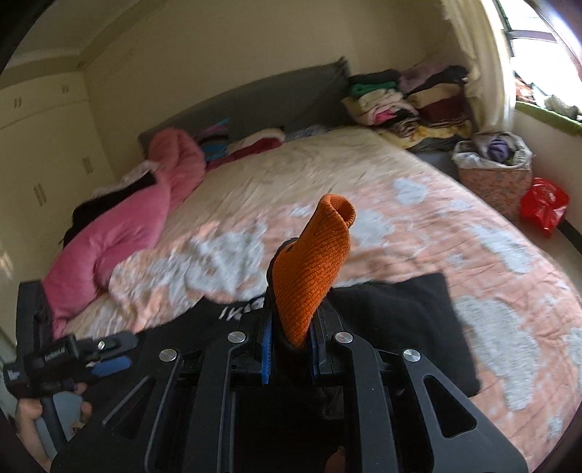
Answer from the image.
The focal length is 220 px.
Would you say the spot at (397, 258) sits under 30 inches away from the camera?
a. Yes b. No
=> a.
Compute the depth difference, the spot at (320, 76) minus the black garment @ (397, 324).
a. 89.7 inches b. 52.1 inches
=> b.
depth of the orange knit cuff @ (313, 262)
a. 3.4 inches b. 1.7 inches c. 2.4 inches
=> a.
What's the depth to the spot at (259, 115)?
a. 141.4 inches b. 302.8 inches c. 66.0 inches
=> c.
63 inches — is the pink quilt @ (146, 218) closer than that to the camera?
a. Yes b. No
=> a.
